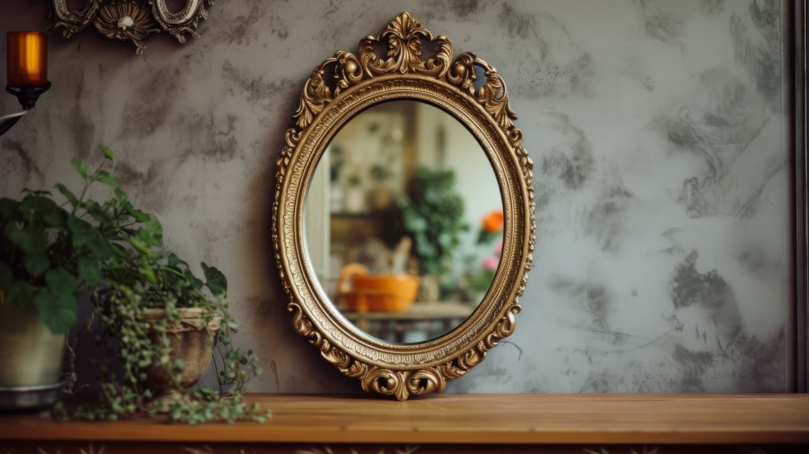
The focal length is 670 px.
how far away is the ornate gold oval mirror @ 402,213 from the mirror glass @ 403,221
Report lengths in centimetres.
1.3
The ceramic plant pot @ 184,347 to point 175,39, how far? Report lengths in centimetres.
52.7
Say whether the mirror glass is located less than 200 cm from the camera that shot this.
Yep.
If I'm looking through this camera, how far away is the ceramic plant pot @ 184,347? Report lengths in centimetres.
94.4
